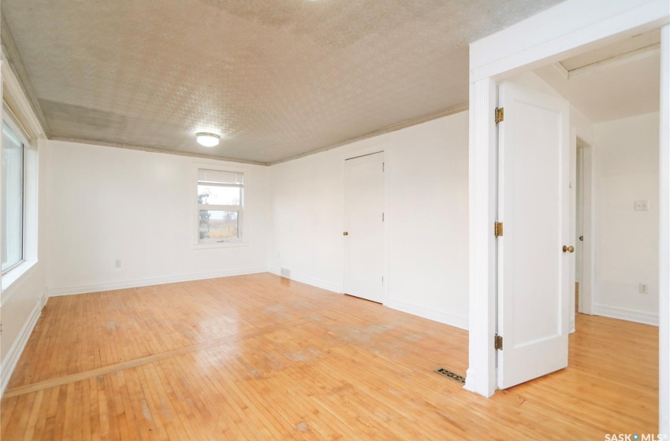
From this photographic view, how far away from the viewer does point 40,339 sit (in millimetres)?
2947

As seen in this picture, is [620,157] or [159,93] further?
[620,157]

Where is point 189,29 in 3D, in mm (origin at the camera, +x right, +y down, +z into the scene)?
(-929, -1221, 1913)

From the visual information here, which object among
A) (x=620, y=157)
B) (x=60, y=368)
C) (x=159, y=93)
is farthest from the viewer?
(x=620, y=157)

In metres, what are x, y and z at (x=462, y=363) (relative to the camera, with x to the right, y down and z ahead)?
(1.05, 1.18, 2.46)

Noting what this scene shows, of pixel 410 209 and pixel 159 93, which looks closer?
pixel 159 93

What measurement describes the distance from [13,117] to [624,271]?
6.66 metres

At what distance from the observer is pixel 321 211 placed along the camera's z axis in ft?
17.5

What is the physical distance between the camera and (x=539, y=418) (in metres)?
1.78

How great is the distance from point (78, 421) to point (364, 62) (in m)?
3.04

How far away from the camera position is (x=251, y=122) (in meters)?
3.80

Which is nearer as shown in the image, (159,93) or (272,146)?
(159,93)

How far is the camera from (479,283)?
2.06 metres

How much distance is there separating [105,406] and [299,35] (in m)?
2.71

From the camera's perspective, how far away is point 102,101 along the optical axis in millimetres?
3139

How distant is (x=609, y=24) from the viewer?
1536 mm

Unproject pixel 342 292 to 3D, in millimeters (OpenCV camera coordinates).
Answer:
(121, 1162, 4824)

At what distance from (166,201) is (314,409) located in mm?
4855

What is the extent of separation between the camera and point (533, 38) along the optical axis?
1811mm

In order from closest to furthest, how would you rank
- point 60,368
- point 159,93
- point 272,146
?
point 60,368
point 159,93
point 272,146

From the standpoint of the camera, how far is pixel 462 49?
2.18 meters

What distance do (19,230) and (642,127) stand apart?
23.8 feet

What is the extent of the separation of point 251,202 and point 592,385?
586 centimetres
